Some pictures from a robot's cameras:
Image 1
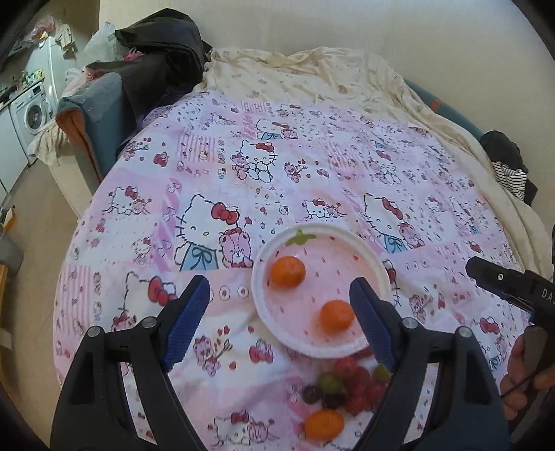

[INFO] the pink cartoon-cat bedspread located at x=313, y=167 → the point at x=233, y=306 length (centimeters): 32.2
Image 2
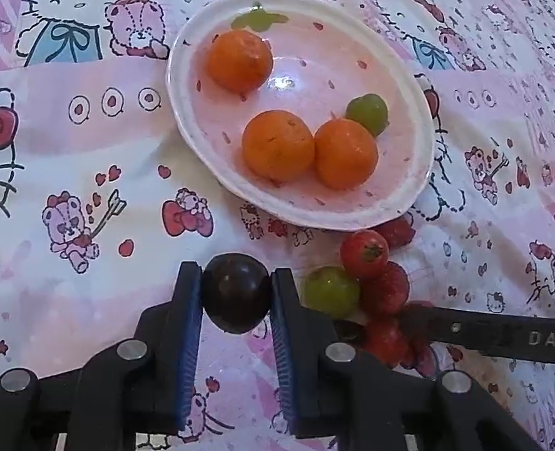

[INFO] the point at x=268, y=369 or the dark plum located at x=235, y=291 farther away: point at x=268, y=369
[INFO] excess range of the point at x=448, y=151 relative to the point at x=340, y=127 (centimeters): 6.9
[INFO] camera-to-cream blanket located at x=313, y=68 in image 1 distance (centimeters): 101.2
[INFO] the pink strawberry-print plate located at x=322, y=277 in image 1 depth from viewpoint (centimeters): 29.8
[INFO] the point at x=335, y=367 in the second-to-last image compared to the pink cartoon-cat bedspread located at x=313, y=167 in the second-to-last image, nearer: point at x=335, y=367 in the second-to-last image
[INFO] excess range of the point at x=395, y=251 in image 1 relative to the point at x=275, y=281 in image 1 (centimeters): 5.9
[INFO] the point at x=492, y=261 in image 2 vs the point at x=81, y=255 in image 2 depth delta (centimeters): 9.0
